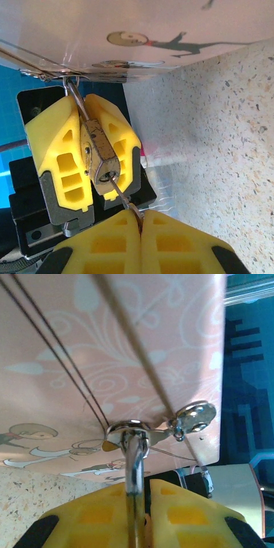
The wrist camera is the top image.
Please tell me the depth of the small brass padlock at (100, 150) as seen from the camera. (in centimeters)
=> 10.3 cm.
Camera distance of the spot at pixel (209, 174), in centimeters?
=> 19.5 cm.
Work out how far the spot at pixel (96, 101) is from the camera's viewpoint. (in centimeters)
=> 11.5 cm.
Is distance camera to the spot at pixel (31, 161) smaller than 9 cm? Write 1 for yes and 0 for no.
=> 0
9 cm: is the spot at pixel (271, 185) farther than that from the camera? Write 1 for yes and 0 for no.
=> 1
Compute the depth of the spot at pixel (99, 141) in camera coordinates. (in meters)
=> 0.105 m.
